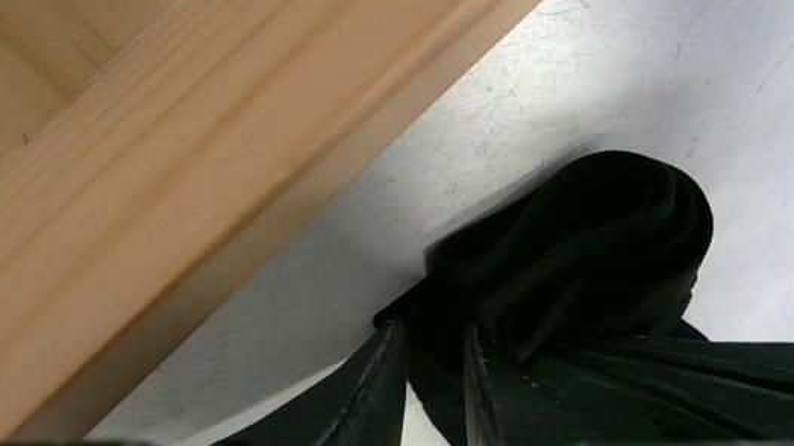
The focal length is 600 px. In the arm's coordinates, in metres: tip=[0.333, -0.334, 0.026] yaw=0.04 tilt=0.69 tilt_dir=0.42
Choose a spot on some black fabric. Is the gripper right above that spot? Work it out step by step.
Black fabric: at (596, 254)
Going straight down, the gripper lands at: (432, 326)
Gap right in the image ~ 0.039 m
Gap up in the image ~ 0.015 m
Image right, in the arm's axes = (cos(yaw), sin(yaw)) = (cos(0.04), sin(0.04)) = (0.999, 0.040)
Image up, in the arm's axes = (-sin(yaw), cos(yaw)) = (-0.040, 0.999)
Move = gap right * image right + gap up * image up = 0.039 * (0.999, 0.040) + 0.015 * (-0.040, 0.999) = (0.038, 0.017) m
Goal = tip + move = (0.333, -0.334) + (0.038, 0.017) = (0.371, -0.317) m
Length of the move = sqrt(0.038**2 + 0.017**2) = 0.042 m
Lined up (within 0.02 m)? 0.042 >= 0.02, so no
